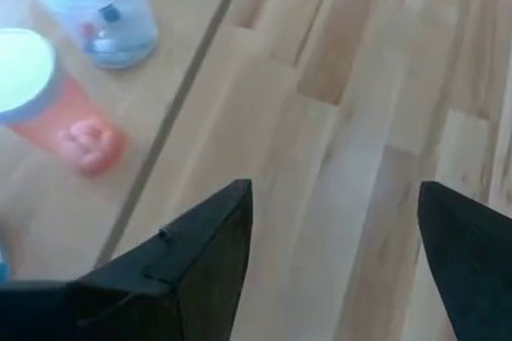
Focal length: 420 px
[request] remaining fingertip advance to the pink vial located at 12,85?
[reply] 1.2 cm
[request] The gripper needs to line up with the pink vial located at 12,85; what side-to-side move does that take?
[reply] left: 8.9 cm
